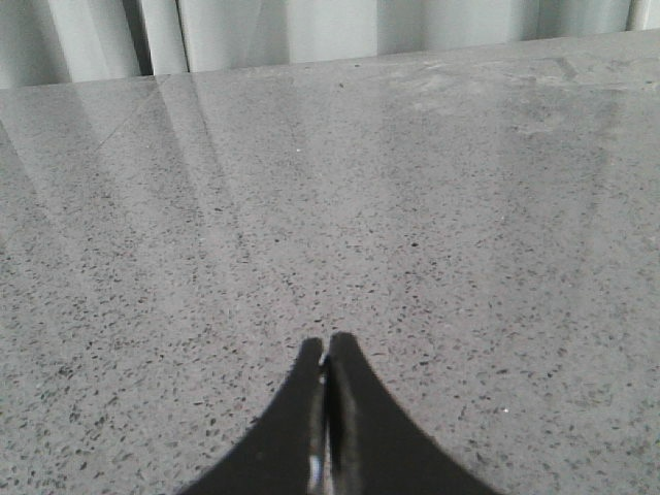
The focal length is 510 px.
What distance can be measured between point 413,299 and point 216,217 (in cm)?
14.0

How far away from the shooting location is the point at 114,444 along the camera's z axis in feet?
0.58

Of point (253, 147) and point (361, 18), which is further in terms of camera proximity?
point (361, 18)

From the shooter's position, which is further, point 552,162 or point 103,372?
point 552,162

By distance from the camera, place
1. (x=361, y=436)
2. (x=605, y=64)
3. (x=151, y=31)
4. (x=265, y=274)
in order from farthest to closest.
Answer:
(x=151, y=31)
(x=605, y=64)
(x=265, y=274)
(x=361, y=436)

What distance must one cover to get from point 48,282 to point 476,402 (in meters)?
0.22

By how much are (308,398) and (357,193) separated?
0.24 m

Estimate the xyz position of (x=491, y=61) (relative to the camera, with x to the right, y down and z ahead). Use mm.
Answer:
(178, -189, 554)

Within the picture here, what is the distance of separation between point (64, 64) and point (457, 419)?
27.23 inches

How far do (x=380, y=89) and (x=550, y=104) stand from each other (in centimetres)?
15.9

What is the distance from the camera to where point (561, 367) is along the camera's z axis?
18.9 cm

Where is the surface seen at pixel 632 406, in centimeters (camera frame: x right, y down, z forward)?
(10.3, 5.7, 17.2)

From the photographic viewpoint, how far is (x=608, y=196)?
11.40 inches

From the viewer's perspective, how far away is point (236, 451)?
0.234 ft

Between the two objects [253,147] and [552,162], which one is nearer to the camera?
[552,162]

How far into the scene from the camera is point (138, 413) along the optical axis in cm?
18.8

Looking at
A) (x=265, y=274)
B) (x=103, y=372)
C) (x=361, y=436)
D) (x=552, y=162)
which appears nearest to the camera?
(x=361, y=436)

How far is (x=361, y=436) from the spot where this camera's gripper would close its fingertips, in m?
0.04

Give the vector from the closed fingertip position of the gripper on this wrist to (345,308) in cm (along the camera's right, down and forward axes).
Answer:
(0.6, 0.1, 11.0)

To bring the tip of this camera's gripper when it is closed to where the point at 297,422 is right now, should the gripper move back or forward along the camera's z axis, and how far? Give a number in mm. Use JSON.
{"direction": "back", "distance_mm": 38}

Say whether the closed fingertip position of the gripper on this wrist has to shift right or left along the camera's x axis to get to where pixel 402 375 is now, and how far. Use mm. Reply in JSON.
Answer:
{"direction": "right", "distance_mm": 26}

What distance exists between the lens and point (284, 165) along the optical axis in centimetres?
36.8

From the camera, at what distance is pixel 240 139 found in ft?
1.38

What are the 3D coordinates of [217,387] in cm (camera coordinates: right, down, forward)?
(-4.2, 5.8, 19.5)

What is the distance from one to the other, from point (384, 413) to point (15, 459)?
0.517 feet

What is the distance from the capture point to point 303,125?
0.44m

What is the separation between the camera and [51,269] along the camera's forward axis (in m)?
0.28
